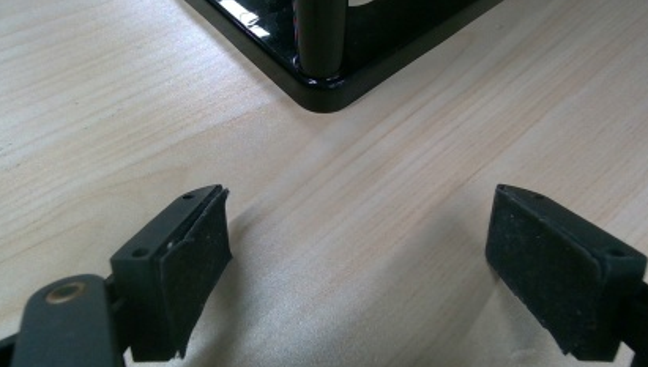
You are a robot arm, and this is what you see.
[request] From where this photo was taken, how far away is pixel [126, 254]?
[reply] 6.1 centimetres
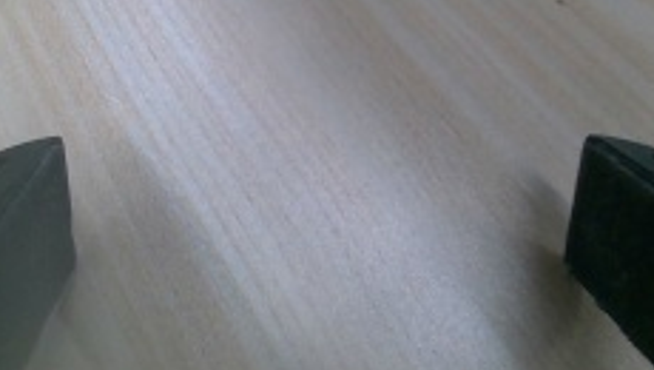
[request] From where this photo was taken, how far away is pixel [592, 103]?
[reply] 11.9 centimetres
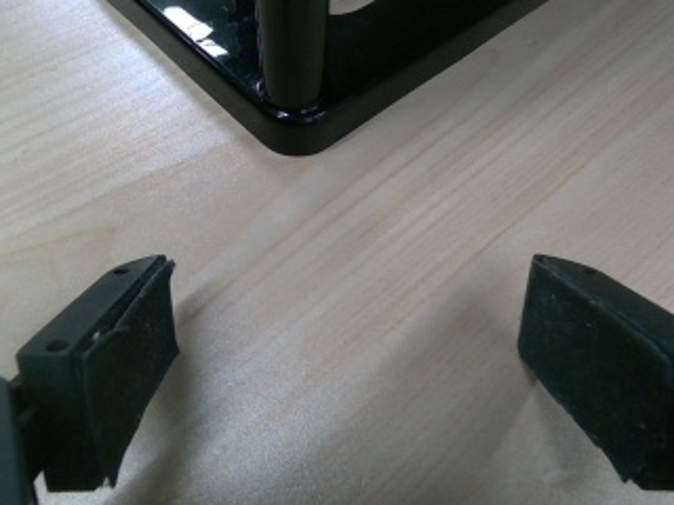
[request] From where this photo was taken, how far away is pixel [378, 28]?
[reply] 13.8 centimetres
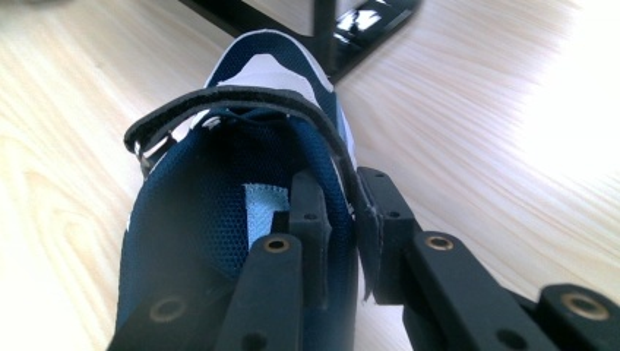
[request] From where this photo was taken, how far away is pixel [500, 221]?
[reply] 18.6 centimetres
